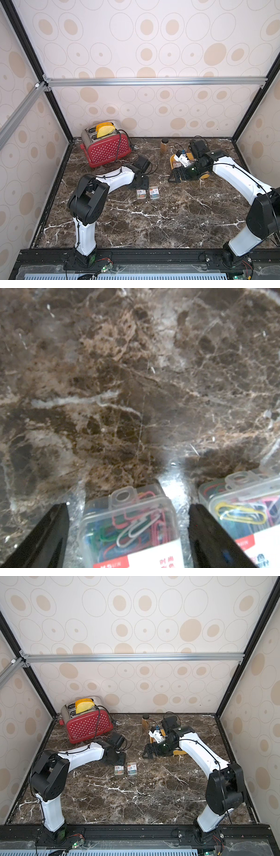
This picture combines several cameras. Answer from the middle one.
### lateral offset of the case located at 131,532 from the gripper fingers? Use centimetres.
right by 0.2

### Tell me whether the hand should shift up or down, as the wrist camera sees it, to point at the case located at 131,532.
down

